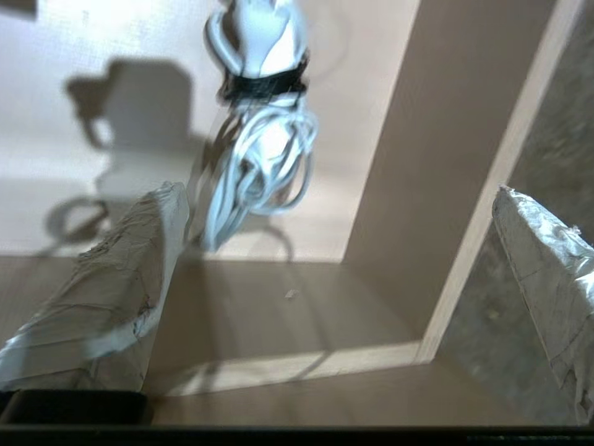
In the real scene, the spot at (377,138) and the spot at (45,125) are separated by 24.2 cm, point to point.
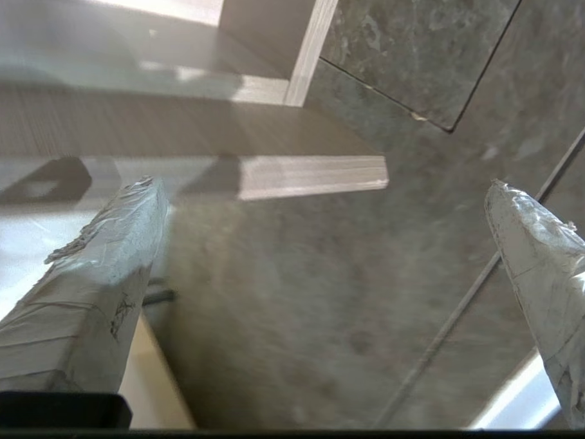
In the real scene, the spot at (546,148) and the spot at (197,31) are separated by 27.7 cm, point to point.
